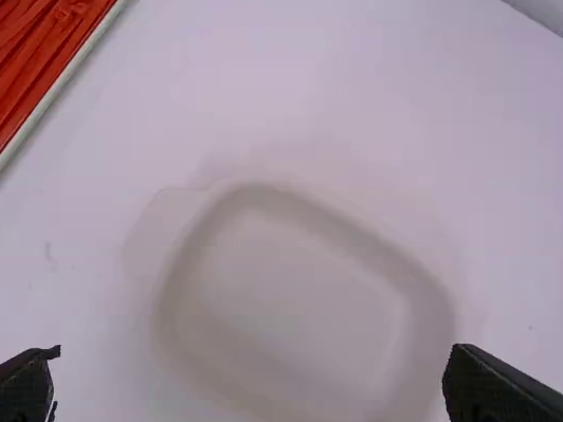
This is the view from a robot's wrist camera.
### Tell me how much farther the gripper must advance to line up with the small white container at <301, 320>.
For the fingertips to be even with the small white container at <301, 320>, the arm must advance 0.156 metres.

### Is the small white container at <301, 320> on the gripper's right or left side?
Compared with the jaws, the small white container at <301, 320> is off to the right.

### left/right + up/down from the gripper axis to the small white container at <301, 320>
The sideways and vertical offset from the gripper's axis to the small white container at <301, 320> is 0.034 metres to the right and 0.115 metres down.

